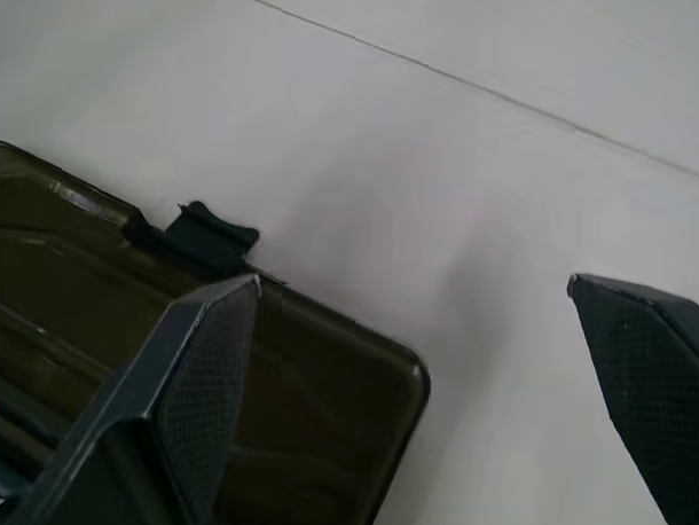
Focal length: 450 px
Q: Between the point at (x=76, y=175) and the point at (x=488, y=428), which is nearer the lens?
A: The point at (x=488, y=428).
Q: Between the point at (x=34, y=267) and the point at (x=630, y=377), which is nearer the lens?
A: The point at (x=630, y=377).
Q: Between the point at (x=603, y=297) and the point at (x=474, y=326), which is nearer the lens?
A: The point at (x=603, y=297).
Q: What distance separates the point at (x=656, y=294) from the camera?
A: Looks like 7.7 cm.
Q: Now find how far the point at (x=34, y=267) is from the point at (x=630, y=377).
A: About 19.6 cm.
